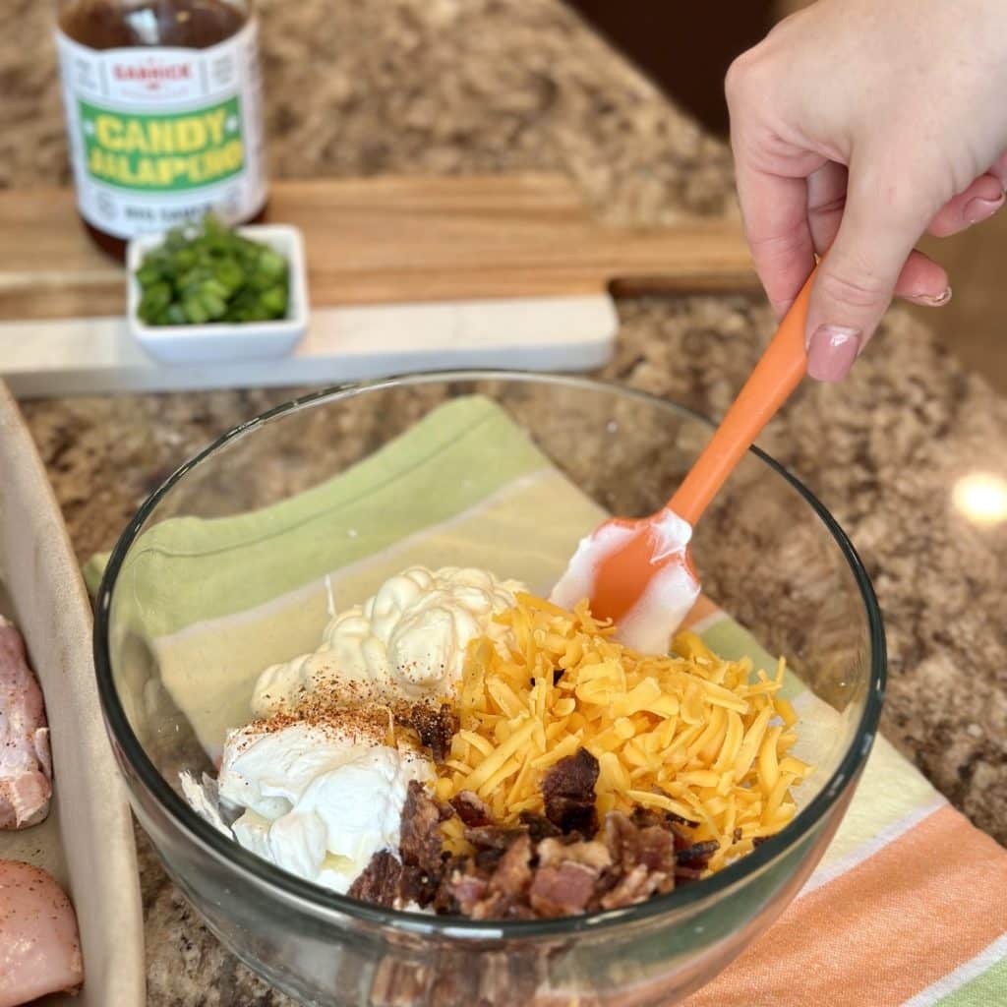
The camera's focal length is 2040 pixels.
<question>How long is the crumbled bacon near (x=535, y=855) in reality? (Unit: millimetres)</question>
<answer>95 mm end to end.</answer>
<question>I need the width of the clear glass bowl rim near (x=468, y=925). (Unit: millimetres)</question>
<answer>Around 203 mm, I'd say.</answer>
<question>Work out how far the crumbled bacon near (x=535, y=855) is from the camera's viewpoint. (Unit: millimetres)</question>
<answer>Depth: 548 mm.</answer>
<question>Range to the clear glass bowl rim near (x=468, y=925)? (Unit: millimetres)</question>
<answer>Depth: 501 mm.</answer>
<question>The clear glass bowl rim near (x=468, y=925) from the orange silicone spatula near (x=661, y=542), distance? (Unit: millimetres)</question>
<answer>Best guess: 197 mm.</answer>
<question>Tell me the actual length of the small white square bowl near (x=226, y=332). (Unit: millimetres)</question>
<answer>About 72 mm, I think.</answer>
<question>distance camera the shredded cheddar cheese near (x=626, y=727)
(Unit: millimetres)</question>
<answer>I'd say 586 mm.</answer>
